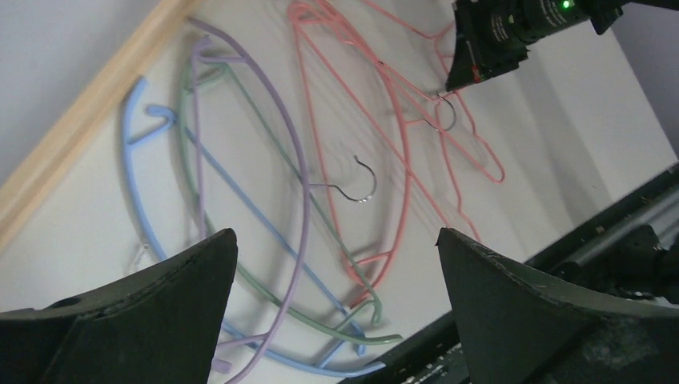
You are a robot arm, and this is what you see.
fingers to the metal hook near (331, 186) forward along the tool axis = 20 cm.
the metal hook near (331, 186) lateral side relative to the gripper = Left.
